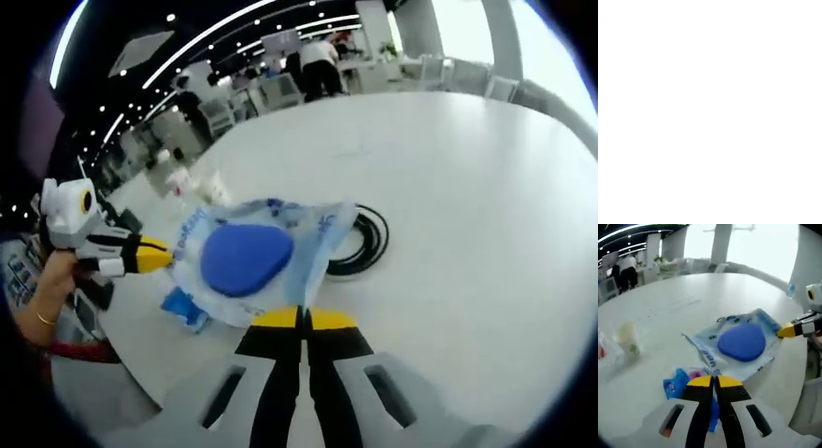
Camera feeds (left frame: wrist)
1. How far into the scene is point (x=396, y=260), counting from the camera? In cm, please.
22.0 cm.
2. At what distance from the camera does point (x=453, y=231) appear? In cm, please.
21.4 cm.
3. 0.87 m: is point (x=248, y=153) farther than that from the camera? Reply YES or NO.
NO.
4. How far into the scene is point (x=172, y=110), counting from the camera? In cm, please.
359.1 cm.
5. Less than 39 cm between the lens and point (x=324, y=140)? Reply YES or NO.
NO.
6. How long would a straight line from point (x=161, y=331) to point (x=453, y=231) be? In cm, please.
47.8 cm.
